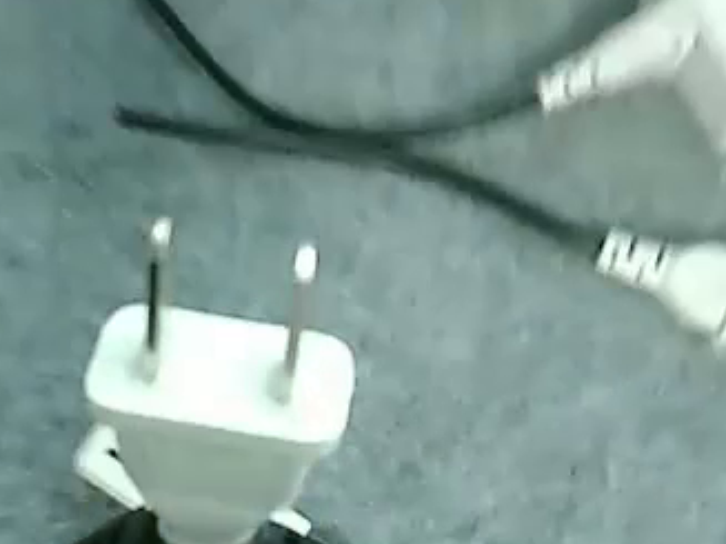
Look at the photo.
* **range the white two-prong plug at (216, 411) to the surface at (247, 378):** 0.004 meters
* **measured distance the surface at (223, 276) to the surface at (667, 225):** 0.120 meters
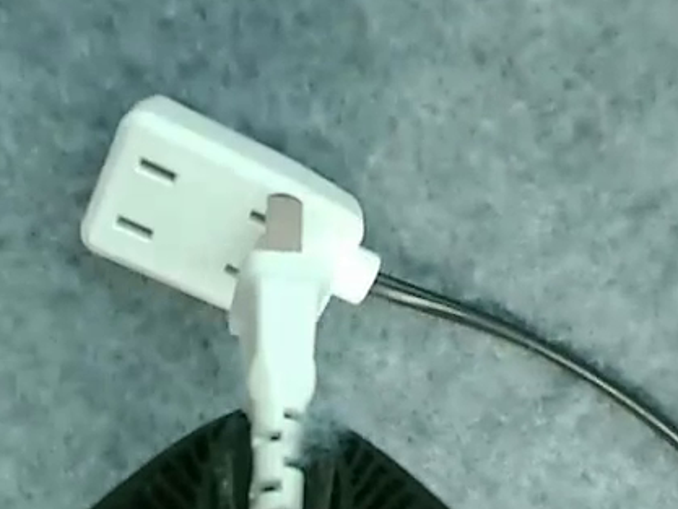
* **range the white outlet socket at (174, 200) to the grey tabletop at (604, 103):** 0.086 meters
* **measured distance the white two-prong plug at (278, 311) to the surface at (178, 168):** 0.033 meters
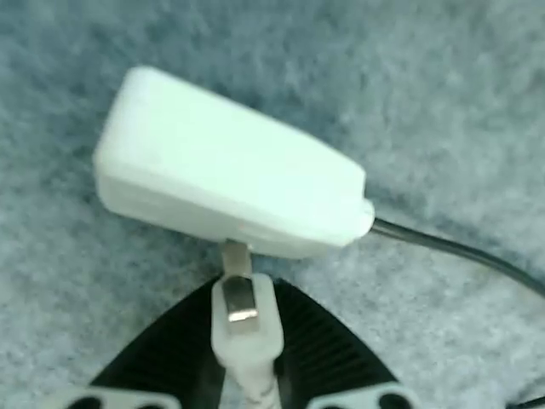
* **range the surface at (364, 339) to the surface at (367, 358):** 0.046 meters
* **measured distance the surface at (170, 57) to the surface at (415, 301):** 0.097 meters
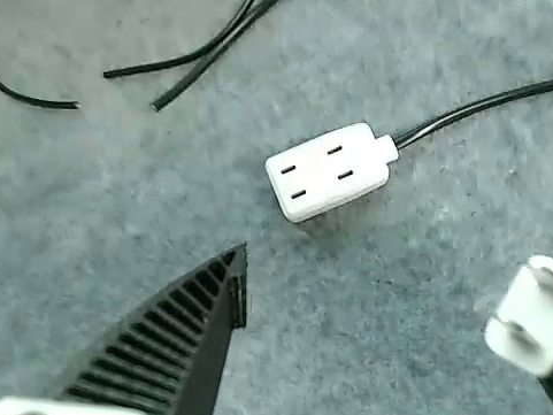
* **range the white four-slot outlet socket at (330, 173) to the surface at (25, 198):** 0.167 meters
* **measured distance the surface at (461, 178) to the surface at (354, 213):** 0.048 meters
